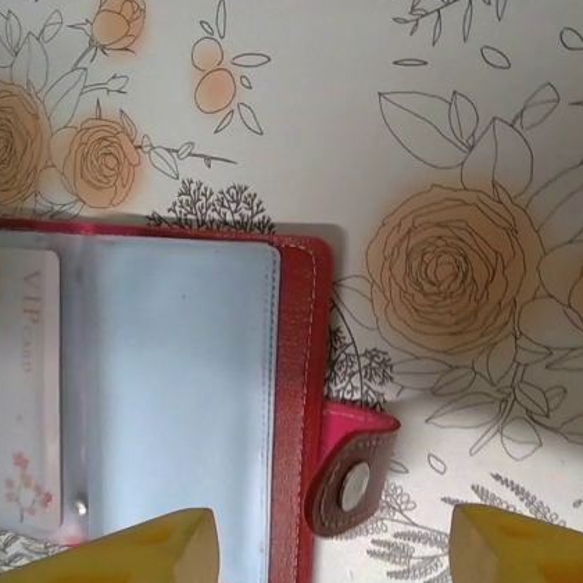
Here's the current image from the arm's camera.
Is 3 centimeters of forward travel too little to carry the fingertips to the point where they line up with the holder at (307, 339)?
Yes.
Is the holder at (307, 339) misaligned with the gripper's pointing axis by more than 3 centimeters?
No.
